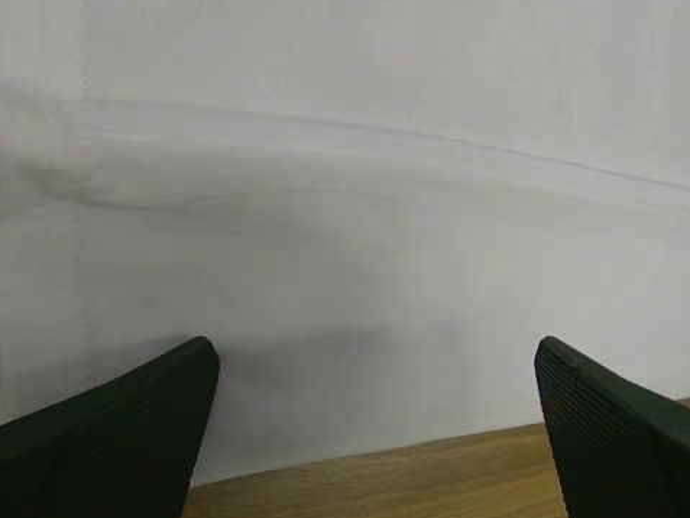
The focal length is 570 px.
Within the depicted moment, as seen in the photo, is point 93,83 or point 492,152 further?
point 492,152

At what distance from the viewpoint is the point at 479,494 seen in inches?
7.93

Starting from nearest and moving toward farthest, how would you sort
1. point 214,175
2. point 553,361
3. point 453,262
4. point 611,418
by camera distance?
point 611,418, point 553,361, point 214,175, point 453,262

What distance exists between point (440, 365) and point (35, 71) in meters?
0.14

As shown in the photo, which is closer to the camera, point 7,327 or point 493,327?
point 7,327

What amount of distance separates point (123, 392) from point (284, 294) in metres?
0.06

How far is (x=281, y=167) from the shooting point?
16.3 centimetres

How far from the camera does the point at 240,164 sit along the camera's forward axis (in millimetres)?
158

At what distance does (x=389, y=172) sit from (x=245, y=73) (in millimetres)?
51

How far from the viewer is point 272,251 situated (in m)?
0.16

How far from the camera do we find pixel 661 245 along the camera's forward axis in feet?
0.77

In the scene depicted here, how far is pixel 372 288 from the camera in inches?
6.99

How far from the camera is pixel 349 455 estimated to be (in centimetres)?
17.8

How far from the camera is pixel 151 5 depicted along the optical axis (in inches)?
5.77

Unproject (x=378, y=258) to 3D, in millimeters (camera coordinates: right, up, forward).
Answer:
(11, 0, 178)

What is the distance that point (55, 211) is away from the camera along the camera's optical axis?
0.14m

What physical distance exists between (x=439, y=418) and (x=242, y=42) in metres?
0.13

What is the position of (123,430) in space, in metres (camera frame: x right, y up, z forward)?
(-0.039, -0.031, 0.104)

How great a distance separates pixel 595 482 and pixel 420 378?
0.09 m

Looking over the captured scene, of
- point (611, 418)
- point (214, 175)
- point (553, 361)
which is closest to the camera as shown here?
point (611, 418)

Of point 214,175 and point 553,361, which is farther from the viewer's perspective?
point 214,175

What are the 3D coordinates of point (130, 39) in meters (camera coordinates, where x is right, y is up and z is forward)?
(-0.052, 0.054, 0.145)

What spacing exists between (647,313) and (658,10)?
0.414ft
